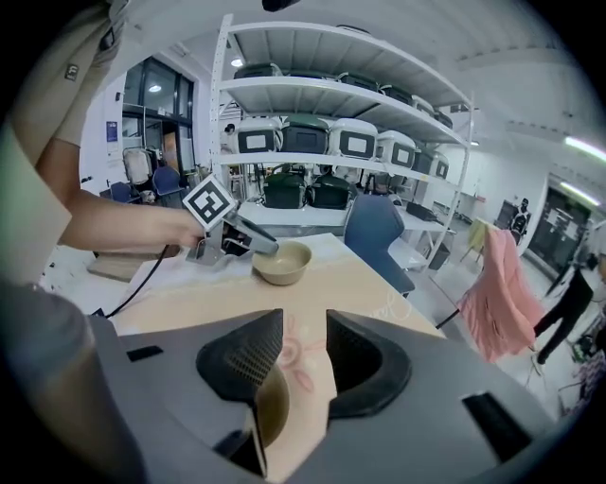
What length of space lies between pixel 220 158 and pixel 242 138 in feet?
0.78

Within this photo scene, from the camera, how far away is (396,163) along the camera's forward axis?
0.80 meters

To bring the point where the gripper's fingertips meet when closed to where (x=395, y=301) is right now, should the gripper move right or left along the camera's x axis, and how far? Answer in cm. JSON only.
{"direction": "right", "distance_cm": 18.4}

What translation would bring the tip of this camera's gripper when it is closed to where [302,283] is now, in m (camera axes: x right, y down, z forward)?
(0.002, 0.034, 0.178)

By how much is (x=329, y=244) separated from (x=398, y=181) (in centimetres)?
183.4

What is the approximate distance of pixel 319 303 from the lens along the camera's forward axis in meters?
0.24

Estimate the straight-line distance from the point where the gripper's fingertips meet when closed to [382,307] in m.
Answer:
0.21

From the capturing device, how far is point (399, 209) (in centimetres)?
140.2

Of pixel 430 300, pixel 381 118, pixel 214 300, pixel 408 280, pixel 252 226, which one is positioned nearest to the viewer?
pixel 214 300

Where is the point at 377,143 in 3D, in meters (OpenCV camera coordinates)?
(0.486, -0.658, 0.794)

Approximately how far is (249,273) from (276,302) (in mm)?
100

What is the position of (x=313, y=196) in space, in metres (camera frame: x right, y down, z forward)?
(0.067, -0.342, 1.066)

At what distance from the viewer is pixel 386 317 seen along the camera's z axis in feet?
0.70

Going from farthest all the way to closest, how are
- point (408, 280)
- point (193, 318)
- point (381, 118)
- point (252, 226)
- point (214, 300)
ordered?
point (381, 118) > point (408, 280) > point (252, 226) > point (214, 300) > point (193, 318)

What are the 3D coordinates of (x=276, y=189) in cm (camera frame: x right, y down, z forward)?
(-20.3, -35.5, 94.9)

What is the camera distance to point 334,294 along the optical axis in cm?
26.0

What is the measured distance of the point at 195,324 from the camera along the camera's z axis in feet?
0.59

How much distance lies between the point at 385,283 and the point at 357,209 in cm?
66.3

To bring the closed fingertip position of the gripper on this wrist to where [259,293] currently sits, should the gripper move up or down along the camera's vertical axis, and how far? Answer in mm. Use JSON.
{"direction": "down", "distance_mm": 47}

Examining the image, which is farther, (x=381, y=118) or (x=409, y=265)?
(x=409, y=265)

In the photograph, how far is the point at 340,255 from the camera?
0.37m

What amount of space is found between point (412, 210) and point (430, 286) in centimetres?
85.6

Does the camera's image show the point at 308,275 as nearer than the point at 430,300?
Yes

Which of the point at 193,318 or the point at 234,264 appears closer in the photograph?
the point at 193,318

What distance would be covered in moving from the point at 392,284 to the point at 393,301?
2.004 feet

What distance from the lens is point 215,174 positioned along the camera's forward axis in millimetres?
690

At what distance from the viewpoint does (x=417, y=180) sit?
4.674 ft
